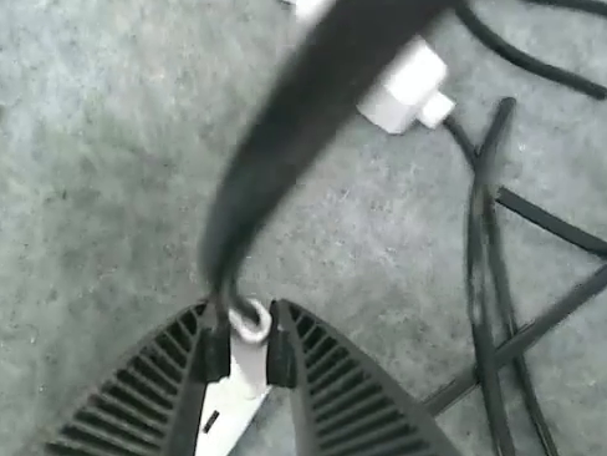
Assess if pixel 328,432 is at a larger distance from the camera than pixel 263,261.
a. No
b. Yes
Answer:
a
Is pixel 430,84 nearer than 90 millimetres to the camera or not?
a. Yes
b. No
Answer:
b
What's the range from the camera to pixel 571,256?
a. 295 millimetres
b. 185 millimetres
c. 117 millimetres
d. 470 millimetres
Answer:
b
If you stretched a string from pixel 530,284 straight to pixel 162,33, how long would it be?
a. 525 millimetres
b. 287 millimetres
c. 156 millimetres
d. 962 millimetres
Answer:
c
